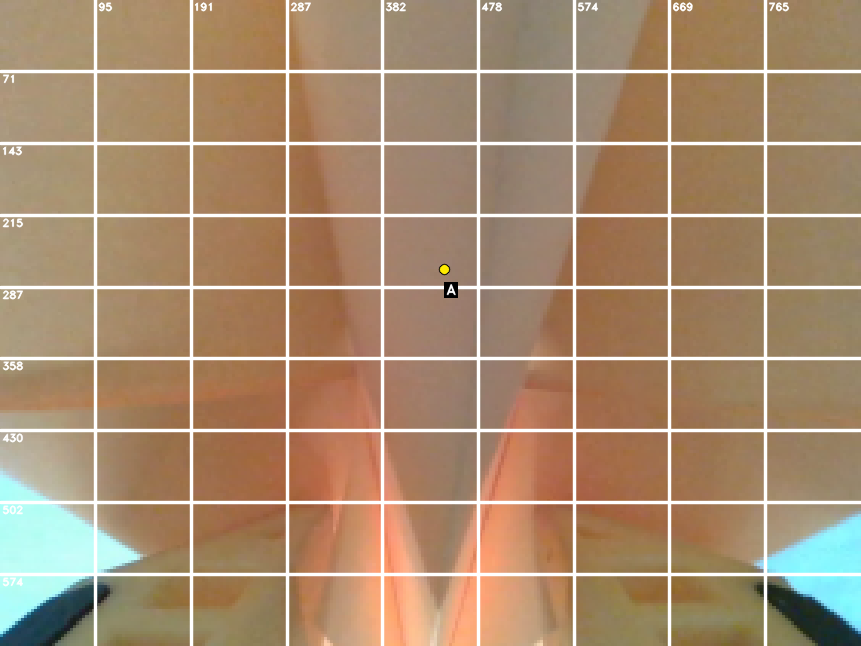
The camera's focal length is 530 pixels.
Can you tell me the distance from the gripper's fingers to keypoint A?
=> Right now, keypoint A is 49 millimeters from the gripper tips.
